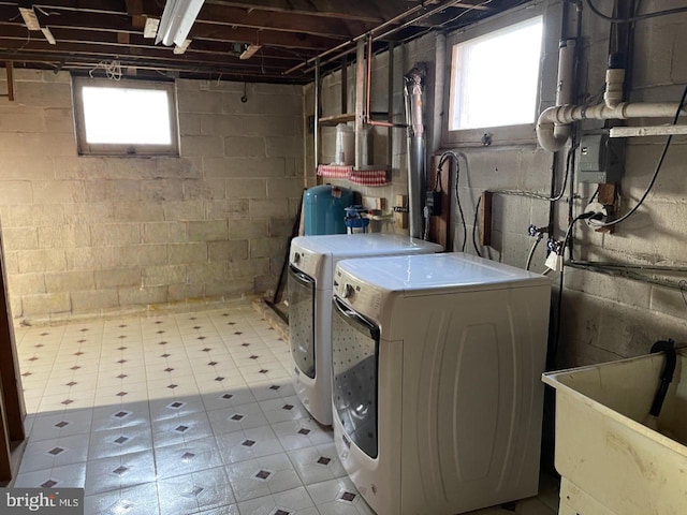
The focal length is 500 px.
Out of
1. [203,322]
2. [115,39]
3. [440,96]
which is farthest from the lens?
[203,322]

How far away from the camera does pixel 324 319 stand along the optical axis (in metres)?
2.71

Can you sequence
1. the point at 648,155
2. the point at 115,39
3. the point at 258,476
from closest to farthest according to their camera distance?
1. the point at 648,155
2. the point at 258,476
3. the point at 115,39

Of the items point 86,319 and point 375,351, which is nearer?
point 375,351

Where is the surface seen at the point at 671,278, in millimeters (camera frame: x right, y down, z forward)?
(1202, 77, 1850)

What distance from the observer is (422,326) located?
6.33ft

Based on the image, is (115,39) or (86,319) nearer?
(115,39)

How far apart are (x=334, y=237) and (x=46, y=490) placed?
2.01m

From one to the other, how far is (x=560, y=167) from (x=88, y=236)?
4239mm

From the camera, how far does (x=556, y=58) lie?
89.1 inches

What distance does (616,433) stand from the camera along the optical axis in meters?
1.31

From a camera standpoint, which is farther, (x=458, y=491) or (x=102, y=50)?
(x=102, y=50)

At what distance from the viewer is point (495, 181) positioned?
8.78ft

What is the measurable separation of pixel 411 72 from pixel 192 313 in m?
3.28

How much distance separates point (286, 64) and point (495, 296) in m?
3.44

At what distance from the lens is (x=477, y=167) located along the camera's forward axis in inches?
111

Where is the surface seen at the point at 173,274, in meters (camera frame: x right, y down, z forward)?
(-1.73, 0.17, 5.14)

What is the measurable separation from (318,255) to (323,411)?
2.91ft

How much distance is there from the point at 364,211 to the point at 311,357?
1472 millimetres

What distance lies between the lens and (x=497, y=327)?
6.74ft

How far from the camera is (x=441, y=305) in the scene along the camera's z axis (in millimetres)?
1941

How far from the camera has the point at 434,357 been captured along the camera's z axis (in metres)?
1.97

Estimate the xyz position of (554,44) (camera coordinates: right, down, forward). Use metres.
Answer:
(0.95, -0.96, 2.26)
